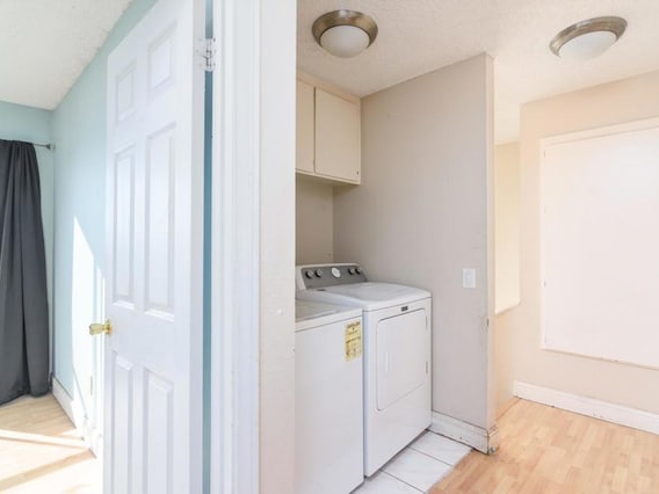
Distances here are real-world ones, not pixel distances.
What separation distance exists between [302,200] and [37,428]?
2359 mm

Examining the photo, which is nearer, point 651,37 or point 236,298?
point 236,298

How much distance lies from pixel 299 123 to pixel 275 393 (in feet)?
5.89

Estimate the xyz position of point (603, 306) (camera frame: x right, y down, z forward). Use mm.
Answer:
(1932, 420, 2401)

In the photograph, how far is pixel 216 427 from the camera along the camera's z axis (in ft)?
3.17

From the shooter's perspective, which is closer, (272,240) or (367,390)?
(272,240)

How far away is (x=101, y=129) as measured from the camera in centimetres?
197

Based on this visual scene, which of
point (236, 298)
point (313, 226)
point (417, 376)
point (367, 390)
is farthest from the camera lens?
point (313, 226)

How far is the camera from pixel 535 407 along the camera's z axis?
258cm

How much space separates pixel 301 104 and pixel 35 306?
264cm

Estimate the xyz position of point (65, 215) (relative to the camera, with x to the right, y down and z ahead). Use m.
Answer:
(-1.97, -0.24, 2.68)

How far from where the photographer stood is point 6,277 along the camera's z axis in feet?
9.11

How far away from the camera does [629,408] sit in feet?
7.50

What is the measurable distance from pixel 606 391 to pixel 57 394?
408 cm

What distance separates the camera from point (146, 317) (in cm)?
121

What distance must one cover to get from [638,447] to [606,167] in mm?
1786

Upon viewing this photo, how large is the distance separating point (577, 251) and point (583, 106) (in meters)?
1.05

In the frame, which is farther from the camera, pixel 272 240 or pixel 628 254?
pixel 628 254

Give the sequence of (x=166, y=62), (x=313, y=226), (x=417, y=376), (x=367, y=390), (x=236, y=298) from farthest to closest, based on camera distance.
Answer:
(x=313, y=226), (x=417, y=376), (x=367, y=390), (x=166, y=62), (x=236, y=298)

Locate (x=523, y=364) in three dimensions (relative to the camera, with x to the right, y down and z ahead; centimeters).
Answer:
(156, 94, 275)

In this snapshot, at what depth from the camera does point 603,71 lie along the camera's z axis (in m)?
2.21

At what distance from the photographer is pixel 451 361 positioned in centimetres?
220

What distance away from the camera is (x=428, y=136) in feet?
7.59
